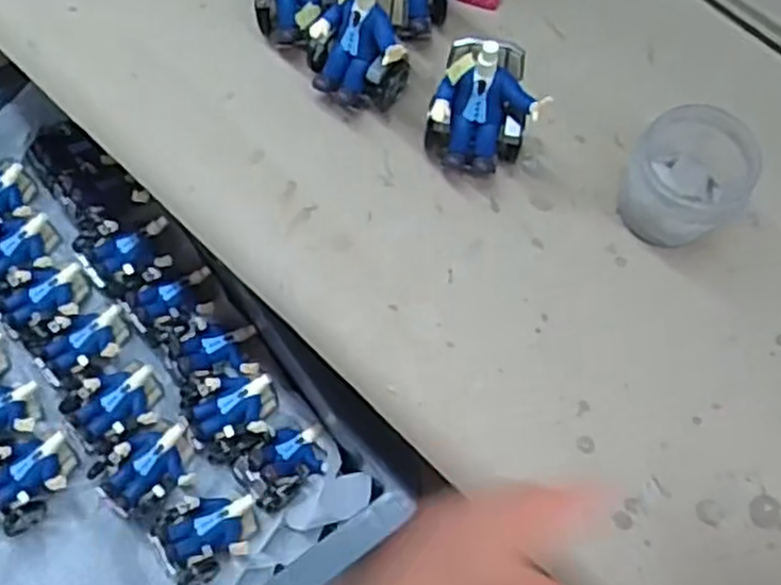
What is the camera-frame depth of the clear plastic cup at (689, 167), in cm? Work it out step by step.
Edges: (623, 174), (760, 174)
Real size across the line of sight ≈ 6.4 cm
Size in the image = 760 - 623 = 137 px
Focal length ≈ 750 px
Distance = focal length * real size / size in the image = 750 * 6.4 / 137 = 35.0 cm
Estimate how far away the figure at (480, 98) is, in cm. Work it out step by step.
Edges: (507, 44), (457, 169)
Real size across the line of sight ≈ 6.4 cm
Size in the image = sqrt((507 - 457)^2 + (169 - 44)^2) = 135 px
Distance = focal length * real size / size in the image = 750 * 6.4 / 135 = 35.6 cm
